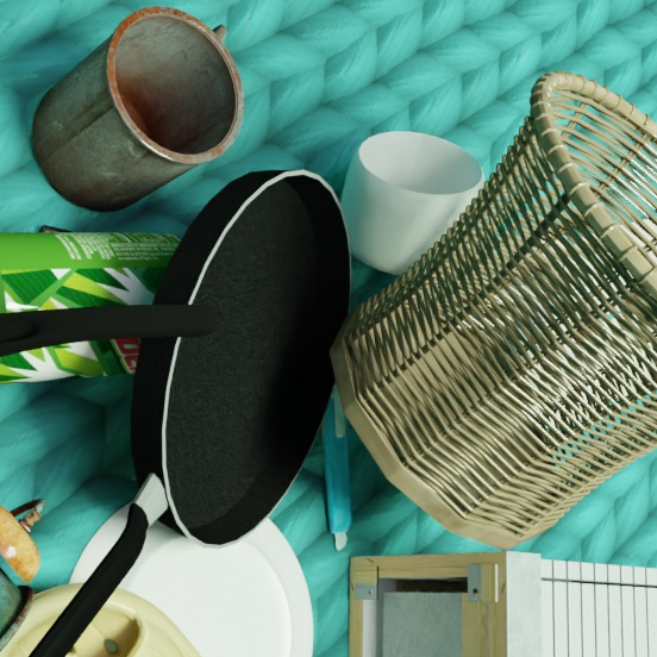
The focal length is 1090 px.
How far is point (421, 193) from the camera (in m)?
0.740
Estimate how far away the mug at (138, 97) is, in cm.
65.7
